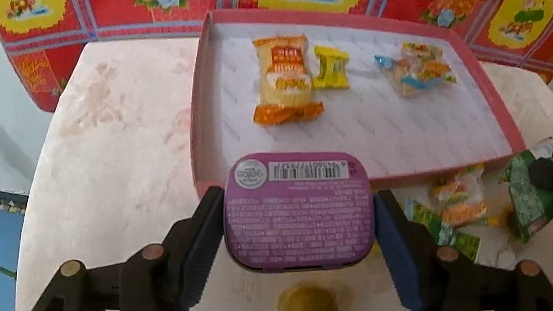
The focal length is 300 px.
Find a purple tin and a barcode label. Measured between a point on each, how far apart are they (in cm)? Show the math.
Purple tin: pixel (295, 211), depth ≈ 10.6 cm
Barcode label: pixel (324, 170), depth ≈ 11.6 cm
Offset across the image ≈ 1.8 cm
Depth offset = 11.6 - 10.6 = 1.0 cm
Straight-line distance = √(offset across the image² + depth offset²) = √(1.8² + 1.0²) = 2.1 cm
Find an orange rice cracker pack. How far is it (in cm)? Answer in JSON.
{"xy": [284, 75], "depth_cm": 22.8}
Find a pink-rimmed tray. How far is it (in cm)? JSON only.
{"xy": [460, 123], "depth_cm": 26.4}
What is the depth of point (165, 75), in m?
0.242
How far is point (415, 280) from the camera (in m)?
0.068
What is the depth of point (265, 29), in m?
0.280
